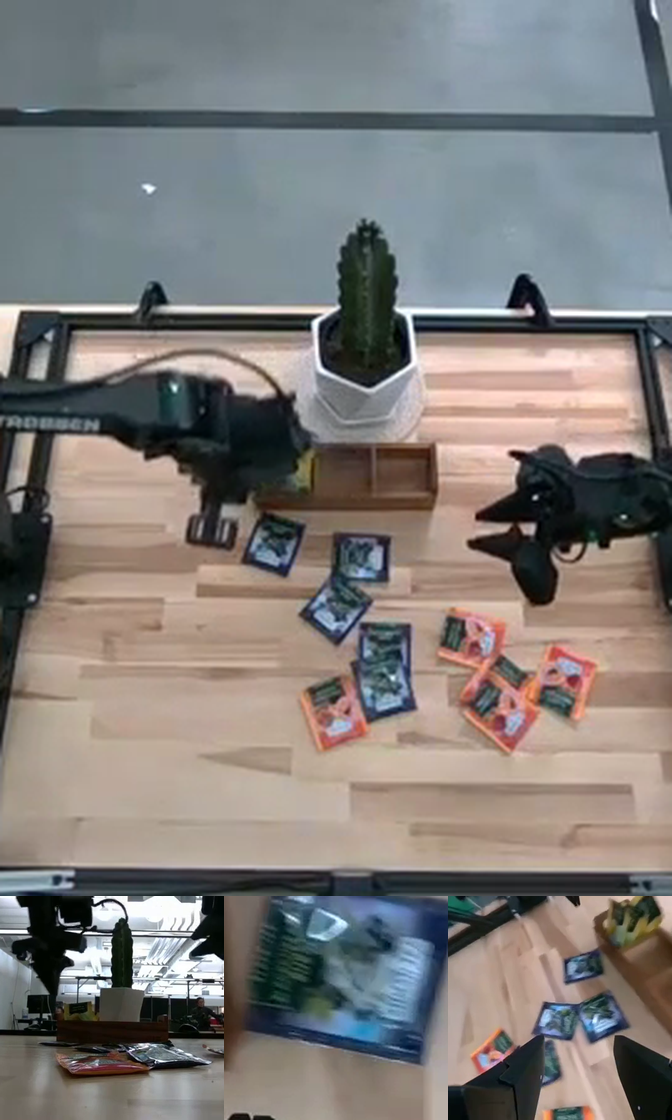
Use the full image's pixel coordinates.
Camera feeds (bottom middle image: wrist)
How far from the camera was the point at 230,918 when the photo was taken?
0.639 ft

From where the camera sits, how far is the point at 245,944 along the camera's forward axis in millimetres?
196

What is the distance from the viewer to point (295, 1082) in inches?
8.05

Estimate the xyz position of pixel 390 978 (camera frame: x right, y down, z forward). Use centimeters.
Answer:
(2.0, -1.1, 20.2)

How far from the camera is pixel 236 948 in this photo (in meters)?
0.20

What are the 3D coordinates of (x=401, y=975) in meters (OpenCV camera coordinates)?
(0.024, -0.012, 0.202)

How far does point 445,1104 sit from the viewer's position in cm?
21.2

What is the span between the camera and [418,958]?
202 millimetres

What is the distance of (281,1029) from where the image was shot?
199 mm

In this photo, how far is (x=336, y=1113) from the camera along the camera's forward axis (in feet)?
0.68

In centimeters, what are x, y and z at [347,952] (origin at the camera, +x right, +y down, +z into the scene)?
(0.3, -2.2, 19.9)

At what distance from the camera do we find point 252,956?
197 mm
